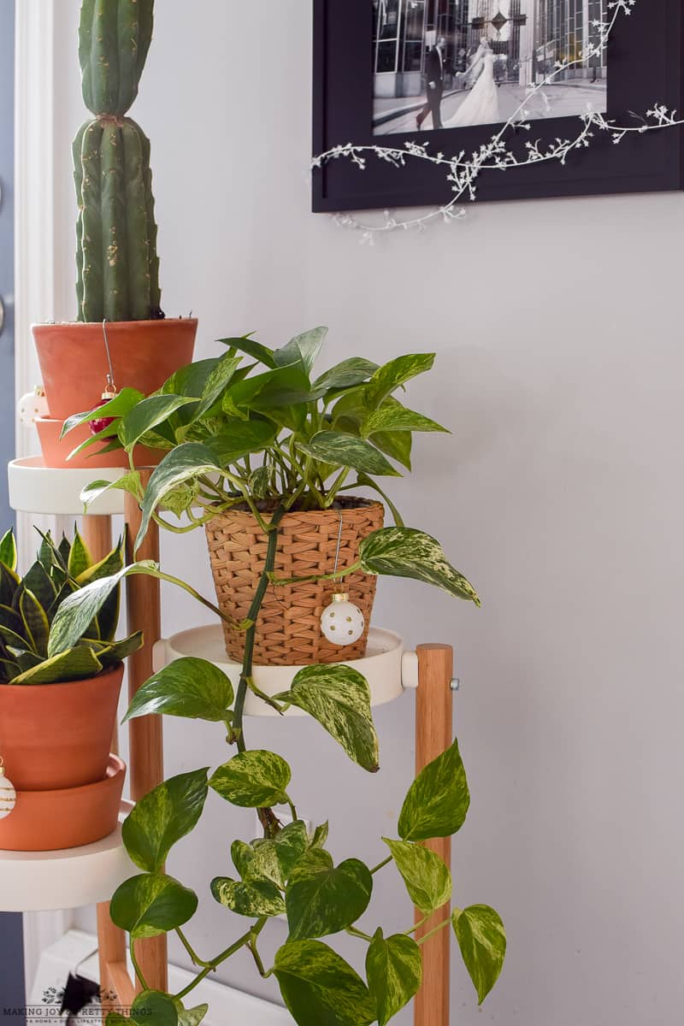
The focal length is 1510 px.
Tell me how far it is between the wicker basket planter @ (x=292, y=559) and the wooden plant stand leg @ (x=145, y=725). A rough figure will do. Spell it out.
twenty-nine centimetres
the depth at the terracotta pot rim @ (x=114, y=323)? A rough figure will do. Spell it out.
one hundred forty-nine centimetres
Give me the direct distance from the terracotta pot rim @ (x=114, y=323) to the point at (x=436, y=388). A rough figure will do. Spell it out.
thirty-six centimetres
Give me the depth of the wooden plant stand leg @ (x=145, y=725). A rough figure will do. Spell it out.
one hundred fifty-three centimetres
